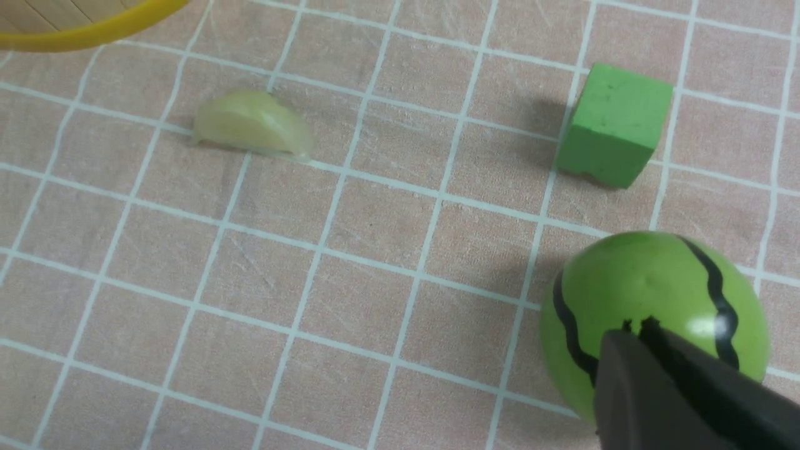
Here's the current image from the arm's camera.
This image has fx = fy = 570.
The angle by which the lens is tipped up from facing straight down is 16 degrees.
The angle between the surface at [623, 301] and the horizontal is 27 degrees.
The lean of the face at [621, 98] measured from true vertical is 80 degrees.
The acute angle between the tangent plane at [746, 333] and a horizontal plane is 31 degrees.
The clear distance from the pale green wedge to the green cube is 11.5 cm.
